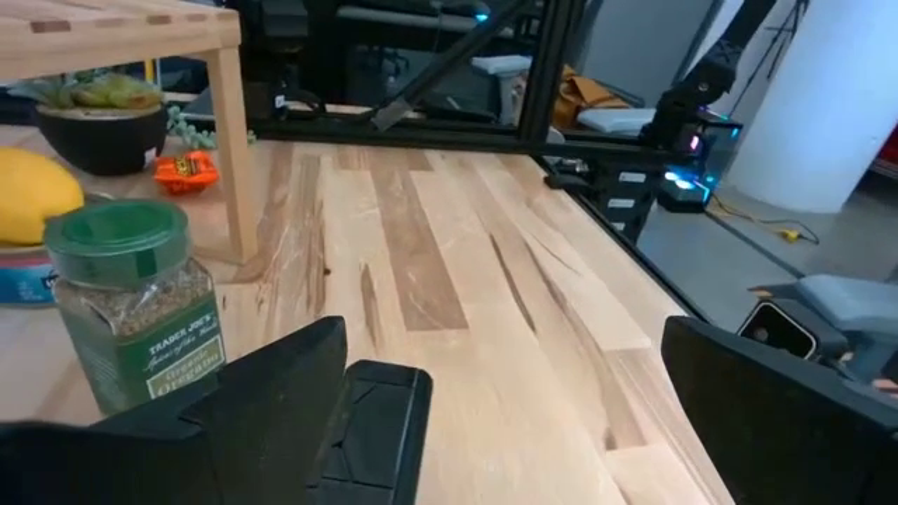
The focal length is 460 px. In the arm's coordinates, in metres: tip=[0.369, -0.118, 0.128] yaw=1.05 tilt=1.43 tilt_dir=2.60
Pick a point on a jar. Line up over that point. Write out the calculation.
Jar: at (132, 288)
Where the gripper would land: below the picture
Offset right in the picture ≈ -0.122 m
Offset up in the picture ≈ 0.049 m
Picture right, in the arm's axes = (cos(yaw), sin(yaw)) = (cos(1.05), sin(1.05)) = (0.498, 0.867)
Picture up, in the arm's axes = (-sin(yaw), cos(yaw)) = (-0.867, 0.498)
Move = offset right * picture right + offset up * picture up = -0.122 * (0.498, 0.867) + 0.049 * (-0.867, 0.498) = (-0.103, -0.081) m
Goal = tip + move = (0.369, -0.118) + (-0.103, -0.081) = (0.266, -0.199) m
Distance to move = sqrt((-0.103)^2 + (-0.081)^2) = 0.131 m
Lined up already (within 0.02 m)? 0.131 >= 0.02, so no
